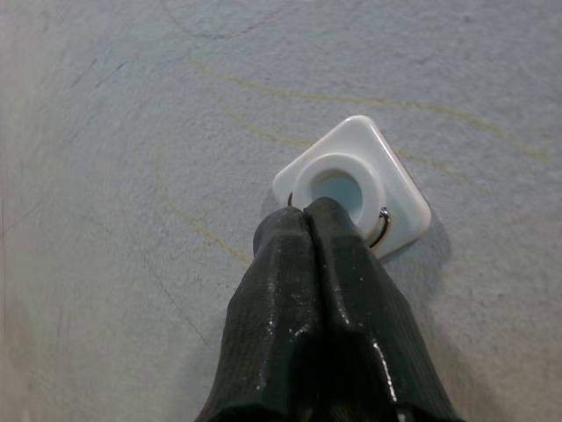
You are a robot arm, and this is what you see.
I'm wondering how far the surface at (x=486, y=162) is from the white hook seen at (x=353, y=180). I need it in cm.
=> 3.4 centimeters
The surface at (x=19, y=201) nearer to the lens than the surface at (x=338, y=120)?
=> No
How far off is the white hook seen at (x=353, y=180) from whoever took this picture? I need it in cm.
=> 10.4 centimeters
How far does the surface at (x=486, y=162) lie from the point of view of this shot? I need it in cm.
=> 9.0 centimeters
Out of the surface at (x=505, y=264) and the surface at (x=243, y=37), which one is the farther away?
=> The surface at (x=243, y=37)
